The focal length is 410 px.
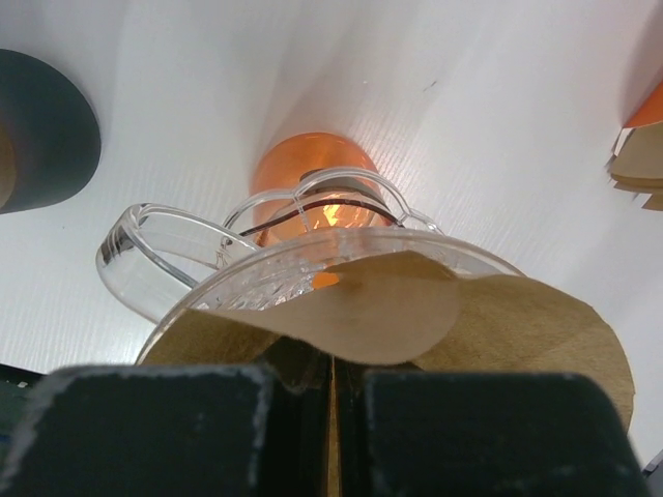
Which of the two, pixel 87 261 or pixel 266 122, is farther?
pixel 87 261

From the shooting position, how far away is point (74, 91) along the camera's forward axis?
9.33 inches

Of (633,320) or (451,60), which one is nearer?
(451,60)

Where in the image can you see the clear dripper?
[250,271]

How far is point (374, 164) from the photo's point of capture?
275mm

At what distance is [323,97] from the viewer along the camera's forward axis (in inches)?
10.05

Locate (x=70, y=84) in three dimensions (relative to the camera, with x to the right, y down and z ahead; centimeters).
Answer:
(-15.7, -9.8, 23.6)

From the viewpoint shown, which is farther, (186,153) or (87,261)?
(87,261)

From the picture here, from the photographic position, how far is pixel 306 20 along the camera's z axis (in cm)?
23.7

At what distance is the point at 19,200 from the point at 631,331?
462 mm

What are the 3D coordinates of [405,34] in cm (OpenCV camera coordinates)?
(4.2, -13.2, 24.6)

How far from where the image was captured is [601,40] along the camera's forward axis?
0.26m

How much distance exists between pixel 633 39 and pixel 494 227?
5.79 inches

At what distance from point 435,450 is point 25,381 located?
0.39 m

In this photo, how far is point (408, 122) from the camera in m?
0.27

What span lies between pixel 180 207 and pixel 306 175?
9.1 centimetres

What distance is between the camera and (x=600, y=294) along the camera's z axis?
1.112ft

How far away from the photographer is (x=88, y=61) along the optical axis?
0.23 metres
